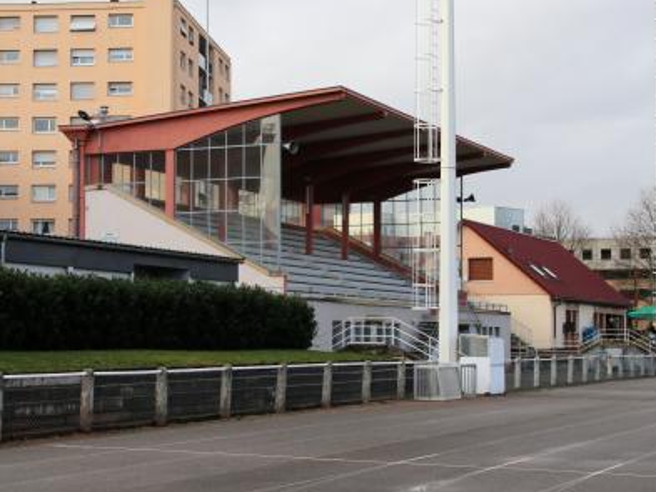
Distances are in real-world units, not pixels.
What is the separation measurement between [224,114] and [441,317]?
19.6 meters

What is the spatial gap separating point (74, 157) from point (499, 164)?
23587 millimetres

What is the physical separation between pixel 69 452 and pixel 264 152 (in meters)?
31.0

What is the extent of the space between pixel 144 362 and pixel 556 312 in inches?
1844

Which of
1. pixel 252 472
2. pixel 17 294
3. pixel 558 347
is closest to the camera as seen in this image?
pixel 252 472

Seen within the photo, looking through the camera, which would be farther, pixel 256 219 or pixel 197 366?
pixel 256 219

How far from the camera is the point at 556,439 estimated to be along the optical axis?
17.8 meters

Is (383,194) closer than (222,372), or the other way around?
(222,372)

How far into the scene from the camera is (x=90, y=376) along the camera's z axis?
1822cm

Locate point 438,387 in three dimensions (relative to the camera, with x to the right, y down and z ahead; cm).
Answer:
(290, 374, 2884)

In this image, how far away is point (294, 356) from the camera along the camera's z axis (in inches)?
1249

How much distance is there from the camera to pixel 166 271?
3798cm

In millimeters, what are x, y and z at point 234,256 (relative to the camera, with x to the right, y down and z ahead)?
(-3797, 406, 44079)

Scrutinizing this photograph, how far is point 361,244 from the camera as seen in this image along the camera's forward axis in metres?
63.0

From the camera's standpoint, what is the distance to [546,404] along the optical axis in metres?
27.2

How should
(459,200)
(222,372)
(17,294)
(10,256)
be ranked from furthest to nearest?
(459,200) → (10,256) → (17,294) → (222,372)

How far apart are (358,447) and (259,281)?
2775 cm

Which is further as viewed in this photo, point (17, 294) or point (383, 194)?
point (383, 194)

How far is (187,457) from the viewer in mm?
14941

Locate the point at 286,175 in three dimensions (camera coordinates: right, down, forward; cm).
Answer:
(-221, -370, 5740)

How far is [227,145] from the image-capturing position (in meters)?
46.4

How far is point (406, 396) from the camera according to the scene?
1136 inches

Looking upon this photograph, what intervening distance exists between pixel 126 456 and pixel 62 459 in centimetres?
89
